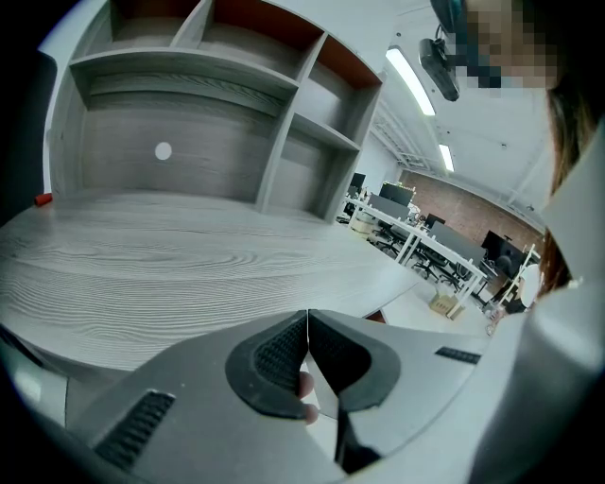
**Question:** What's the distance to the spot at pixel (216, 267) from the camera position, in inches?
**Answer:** Around 5.9 inches.

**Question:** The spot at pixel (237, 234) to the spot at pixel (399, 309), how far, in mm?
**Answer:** Approximately 1709 millimetres.

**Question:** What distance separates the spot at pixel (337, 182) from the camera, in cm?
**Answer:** 48.7 centimetres from the camera.

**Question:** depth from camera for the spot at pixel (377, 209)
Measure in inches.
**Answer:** It's roughly 92.7 inches from the lens.

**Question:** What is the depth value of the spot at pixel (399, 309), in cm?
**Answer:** 127.4 centimetres, roughly.

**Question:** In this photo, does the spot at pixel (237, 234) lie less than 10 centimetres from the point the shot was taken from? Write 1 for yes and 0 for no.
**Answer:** 0

